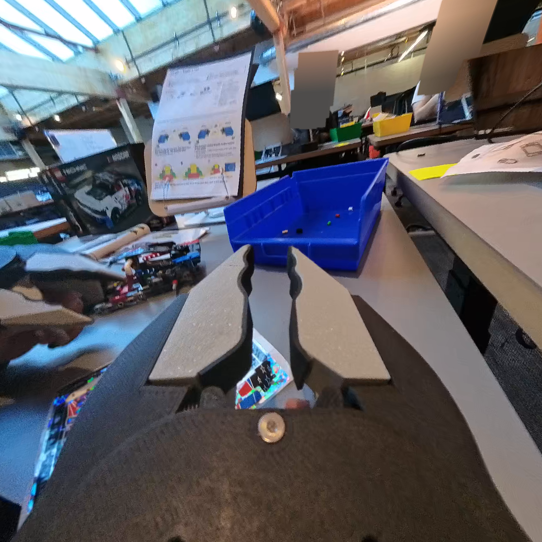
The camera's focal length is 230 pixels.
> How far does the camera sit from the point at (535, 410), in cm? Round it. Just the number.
66
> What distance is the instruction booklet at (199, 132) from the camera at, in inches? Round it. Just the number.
25
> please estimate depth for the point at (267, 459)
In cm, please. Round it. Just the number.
5
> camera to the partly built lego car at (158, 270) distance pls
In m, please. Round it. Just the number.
0.35
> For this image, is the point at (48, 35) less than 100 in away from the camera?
No
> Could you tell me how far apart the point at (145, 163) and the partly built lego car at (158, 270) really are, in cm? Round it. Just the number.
51
